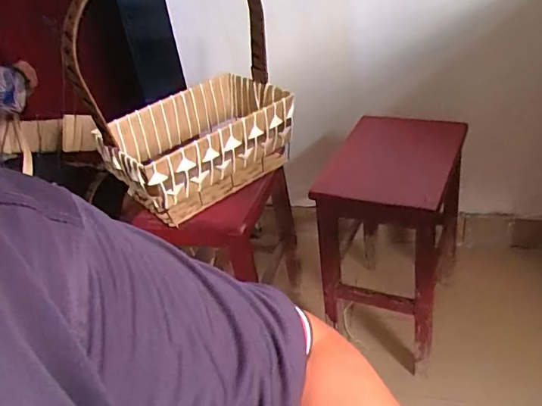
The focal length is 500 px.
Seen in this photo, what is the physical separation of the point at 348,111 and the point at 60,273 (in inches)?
58.48

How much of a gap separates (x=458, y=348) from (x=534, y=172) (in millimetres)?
511

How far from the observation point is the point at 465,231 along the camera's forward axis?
4.832 feet

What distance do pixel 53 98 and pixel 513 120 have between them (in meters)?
1.354

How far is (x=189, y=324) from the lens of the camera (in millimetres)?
254

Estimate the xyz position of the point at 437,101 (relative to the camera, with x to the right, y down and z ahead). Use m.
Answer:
(0.442, -0.271, 1.334)

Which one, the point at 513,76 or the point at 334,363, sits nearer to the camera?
the point at 334,363

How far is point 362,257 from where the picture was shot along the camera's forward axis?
4.764 ft

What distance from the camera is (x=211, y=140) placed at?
0.894 metres

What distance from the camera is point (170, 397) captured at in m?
0.242

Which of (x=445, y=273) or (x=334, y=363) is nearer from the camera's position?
(x=334, y=363)

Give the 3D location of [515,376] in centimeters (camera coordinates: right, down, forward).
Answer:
(56.0, 39.5, 114.5)

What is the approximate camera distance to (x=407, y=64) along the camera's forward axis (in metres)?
1.359

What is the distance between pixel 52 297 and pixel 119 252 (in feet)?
0.145

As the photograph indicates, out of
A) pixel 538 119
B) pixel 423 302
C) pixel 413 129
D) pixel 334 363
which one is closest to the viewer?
pixel 334 363

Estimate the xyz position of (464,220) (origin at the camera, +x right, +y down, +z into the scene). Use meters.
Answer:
(0.566, 0.050, 1.465)

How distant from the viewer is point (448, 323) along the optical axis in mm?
1296

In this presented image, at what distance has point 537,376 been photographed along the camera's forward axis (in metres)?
1.129

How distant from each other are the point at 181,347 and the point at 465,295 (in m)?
1.286

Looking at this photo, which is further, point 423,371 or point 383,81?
point 383,81

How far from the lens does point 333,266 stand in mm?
1036

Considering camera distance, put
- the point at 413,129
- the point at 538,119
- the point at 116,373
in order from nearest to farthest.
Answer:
the point at 116,373
the point at 413,129
the point at 538,119

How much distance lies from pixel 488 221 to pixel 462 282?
0.621 ft
